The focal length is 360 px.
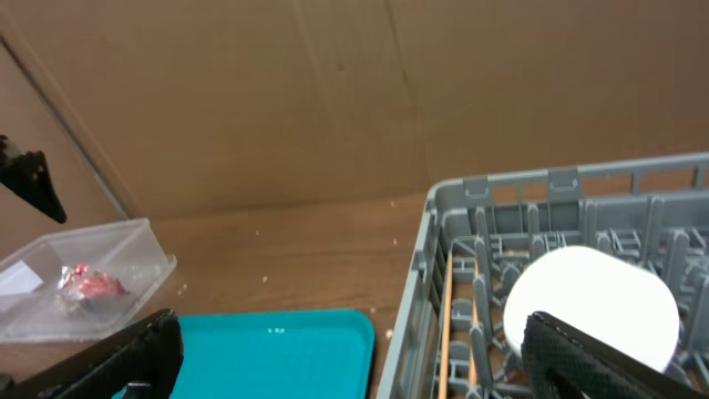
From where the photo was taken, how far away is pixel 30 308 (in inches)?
23.05

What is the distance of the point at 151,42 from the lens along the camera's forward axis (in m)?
0.663

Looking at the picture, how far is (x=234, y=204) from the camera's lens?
32.54 inches

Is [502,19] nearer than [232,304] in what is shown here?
Yes

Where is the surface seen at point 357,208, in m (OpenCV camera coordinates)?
(0.011, 0.020, 0.668)

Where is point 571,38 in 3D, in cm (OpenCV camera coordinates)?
(28.5, -20.7, 46.1)

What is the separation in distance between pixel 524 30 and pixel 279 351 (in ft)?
1.693

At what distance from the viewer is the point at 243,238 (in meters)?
0.705

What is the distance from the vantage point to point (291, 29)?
568 millimetres

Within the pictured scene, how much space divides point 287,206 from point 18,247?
62.7 cm

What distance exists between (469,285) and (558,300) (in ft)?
0.555

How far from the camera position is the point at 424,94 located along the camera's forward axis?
22.01 inches

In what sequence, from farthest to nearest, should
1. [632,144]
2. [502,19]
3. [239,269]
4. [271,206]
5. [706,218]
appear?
[271,206]
[239,269]
[632,144]
[502,19]
[706,218]

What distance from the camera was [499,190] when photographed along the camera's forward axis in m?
0.469

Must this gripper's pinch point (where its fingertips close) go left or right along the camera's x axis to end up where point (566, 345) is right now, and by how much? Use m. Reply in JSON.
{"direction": "right", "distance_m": 0.046}

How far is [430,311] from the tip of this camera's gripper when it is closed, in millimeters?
270

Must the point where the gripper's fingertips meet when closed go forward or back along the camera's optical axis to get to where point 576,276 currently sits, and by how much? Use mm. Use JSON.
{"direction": "forward", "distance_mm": 162}

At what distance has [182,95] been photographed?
0.709 m

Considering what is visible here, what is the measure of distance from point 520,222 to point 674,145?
0.258 meters

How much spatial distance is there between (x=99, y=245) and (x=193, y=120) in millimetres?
312

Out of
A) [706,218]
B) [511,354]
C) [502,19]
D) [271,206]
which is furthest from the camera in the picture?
[271,206]

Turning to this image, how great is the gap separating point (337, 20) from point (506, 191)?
0.349 meters

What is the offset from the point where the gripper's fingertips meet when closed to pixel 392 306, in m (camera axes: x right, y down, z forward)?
(0.051, 0.097, 0.344)

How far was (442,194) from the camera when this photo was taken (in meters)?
0.451

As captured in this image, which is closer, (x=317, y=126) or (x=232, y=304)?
(x=232, y=304)

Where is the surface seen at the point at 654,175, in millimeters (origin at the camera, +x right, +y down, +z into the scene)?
(334, -25, 392)
